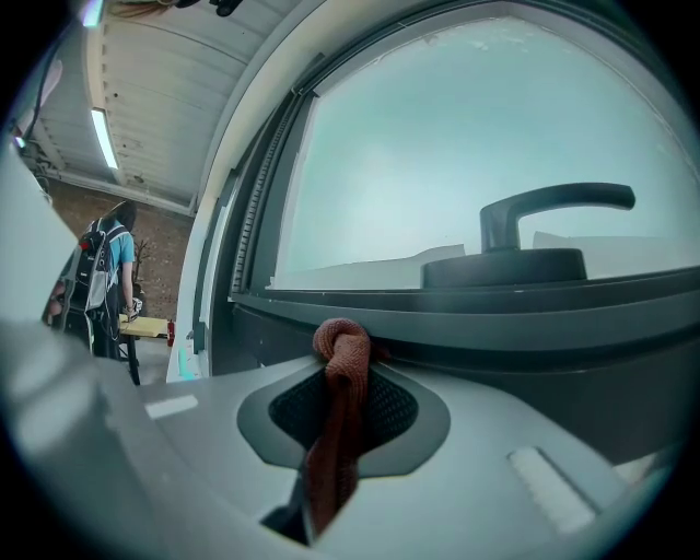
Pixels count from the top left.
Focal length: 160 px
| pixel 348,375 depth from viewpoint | 3 in. |
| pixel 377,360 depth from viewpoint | 4 in. |
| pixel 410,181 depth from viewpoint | 7 in. |
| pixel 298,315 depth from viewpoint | 5 in. |
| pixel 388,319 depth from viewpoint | 3 in. |
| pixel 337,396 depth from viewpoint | 3 in. |
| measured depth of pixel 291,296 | 7 in. |
